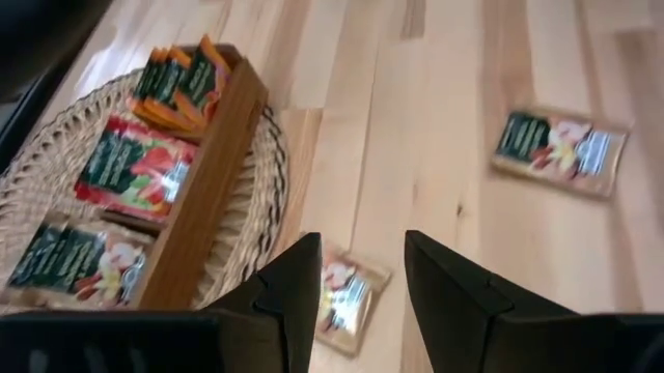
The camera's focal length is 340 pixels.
fingertips to the basket at x=241, y=201 along approach axis:
17.2 cm.
the basket at x=241, y=201 side relative to gripper (left/right):
Left.
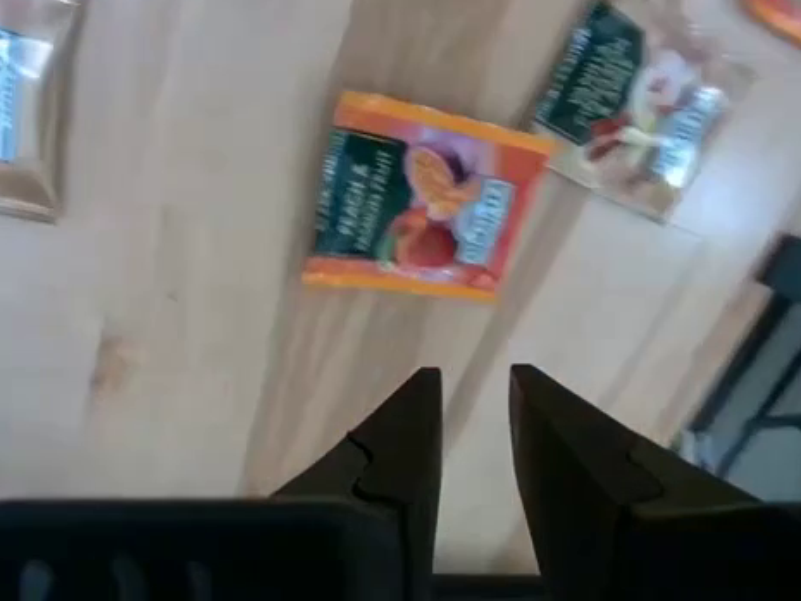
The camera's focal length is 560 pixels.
fingertips to the orange tea sachet at x=421, y=198 along approach axis:
9.6 cm.
the orange tea sachet at x=421, y=198 side relative to gripper (left/right):
Left.
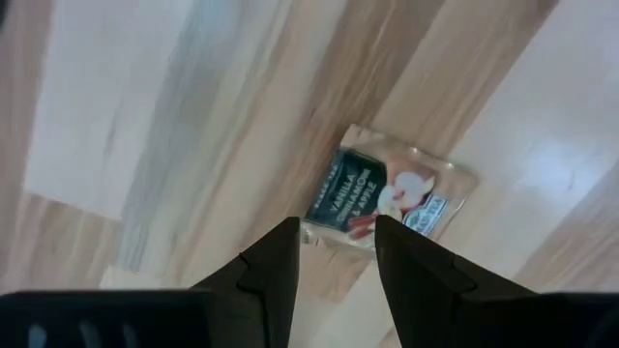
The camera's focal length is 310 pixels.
fingertips to the dark-green label at x=353, y=189 along approach axis:
4.6 cm.
the dark-green label at x=353, y=189 side relative to gripper (left/right):
Right.
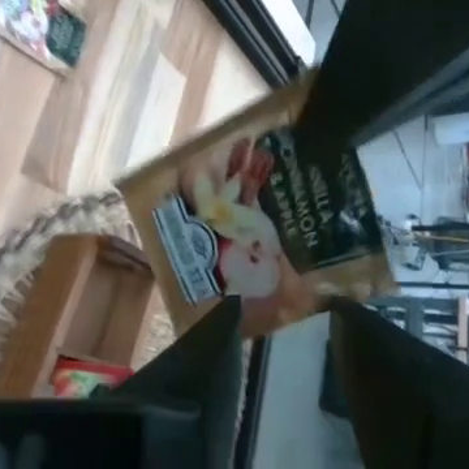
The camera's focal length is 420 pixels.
fingertips to the pale tea sachet at x=252, y=227 along approach axis:
1.7 cm.
